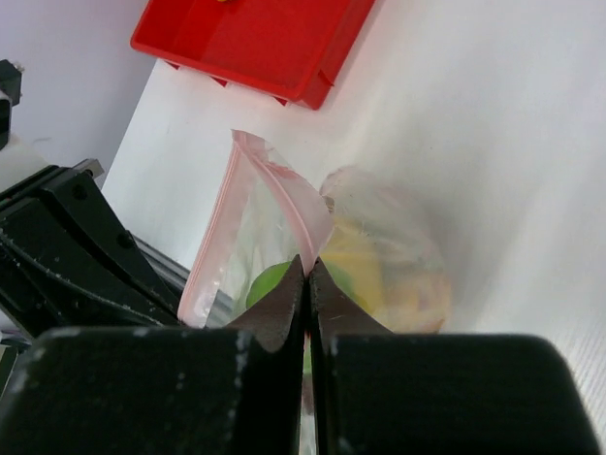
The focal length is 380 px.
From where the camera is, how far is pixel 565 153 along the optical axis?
0.414m

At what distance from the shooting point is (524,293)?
41.0 cm

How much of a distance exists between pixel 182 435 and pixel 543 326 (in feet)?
1.507

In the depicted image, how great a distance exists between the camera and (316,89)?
54.4 cm

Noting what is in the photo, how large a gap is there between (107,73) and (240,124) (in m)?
0.355

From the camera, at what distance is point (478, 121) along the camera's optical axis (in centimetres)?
46.8

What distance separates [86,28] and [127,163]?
0.846 ft

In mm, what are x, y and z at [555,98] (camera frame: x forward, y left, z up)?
(432, -292, 149)

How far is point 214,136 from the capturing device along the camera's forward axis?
26.56 inches

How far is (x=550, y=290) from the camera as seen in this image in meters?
0.399

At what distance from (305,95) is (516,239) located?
1.075ft

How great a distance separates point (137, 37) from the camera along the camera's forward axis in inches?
28.28

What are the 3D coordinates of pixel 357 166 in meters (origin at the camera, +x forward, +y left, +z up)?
(0.535, -0.076, 0.086)

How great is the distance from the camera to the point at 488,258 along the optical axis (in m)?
0.433

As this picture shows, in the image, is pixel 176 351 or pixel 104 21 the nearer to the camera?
pixel 176 351

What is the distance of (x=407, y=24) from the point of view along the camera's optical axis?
0.542 metres

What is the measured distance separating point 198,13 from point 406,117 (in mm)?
513

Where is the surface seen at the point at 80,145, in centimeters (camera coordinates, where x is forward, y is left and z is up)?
(79.7, 46.6, 17.3)

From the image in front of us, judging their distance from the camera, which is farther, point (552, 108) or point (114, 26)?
point (114, 26)

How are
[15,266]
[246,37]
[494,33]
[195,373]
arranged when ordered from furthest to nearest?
[246,37] > [494,33] > [15,266] > [195,373]

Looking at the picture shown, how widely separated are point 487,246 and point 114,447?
1.521ft

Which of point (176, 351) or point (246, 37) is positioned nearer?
point (176, 351)

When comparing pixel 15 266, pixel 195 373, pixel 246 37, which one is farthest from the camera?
pixel 246 37
